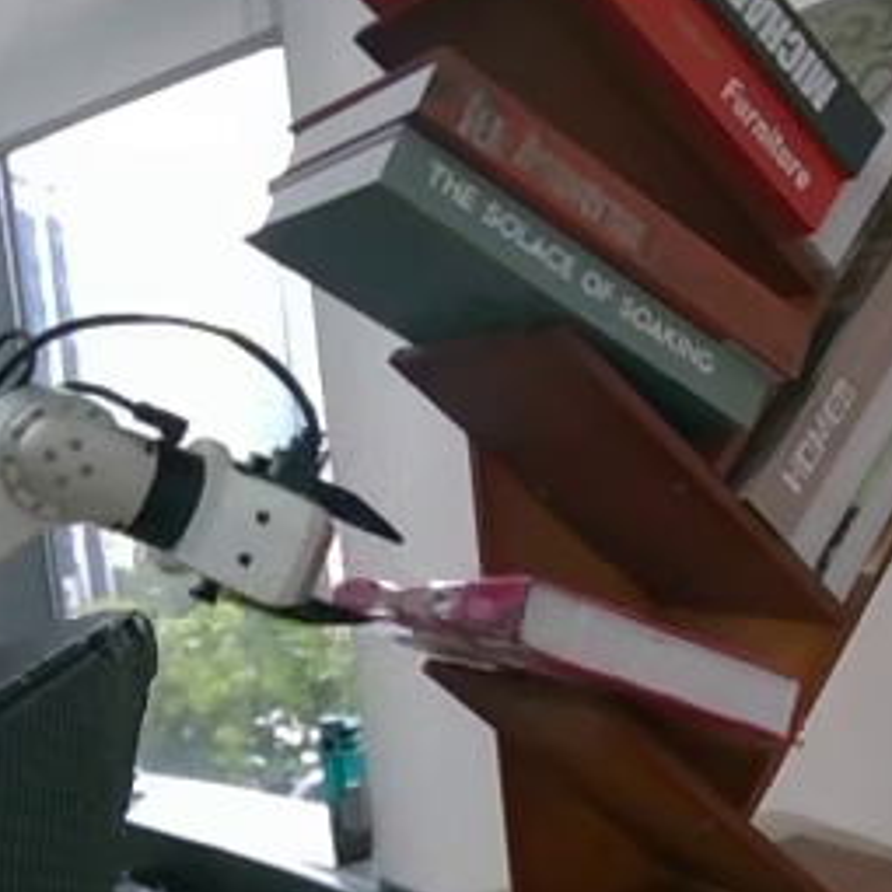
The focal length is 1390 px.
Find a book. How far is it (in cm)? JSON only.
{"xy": [543, 631], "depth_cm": 53.2}
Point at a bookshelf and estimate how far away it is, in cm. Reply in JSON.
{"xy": [631, 862], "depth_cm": 81.4}
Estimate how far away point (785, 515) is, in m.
0.651
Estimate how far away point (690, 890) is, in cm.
80.8
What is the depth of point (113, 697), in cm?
9.1
